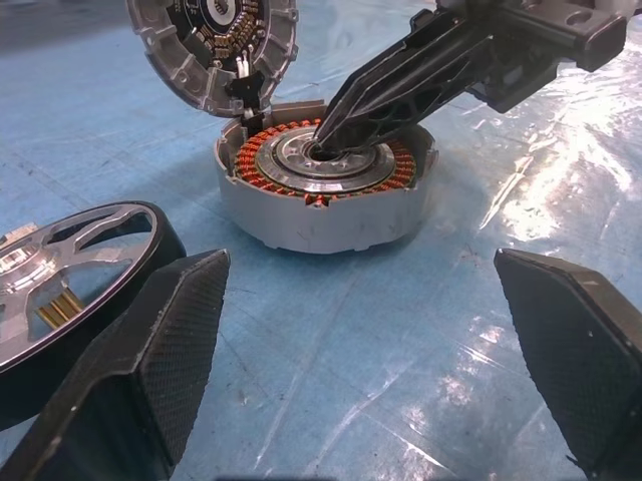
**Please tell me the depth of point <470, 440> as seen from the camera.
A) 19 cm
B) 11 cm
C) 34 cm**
B) 11 cm

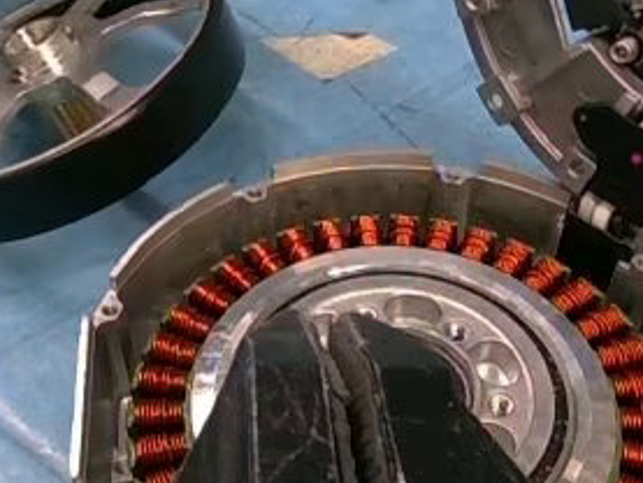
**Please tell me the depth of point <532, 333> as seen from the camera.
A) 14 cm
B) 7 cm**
A) 14 cm

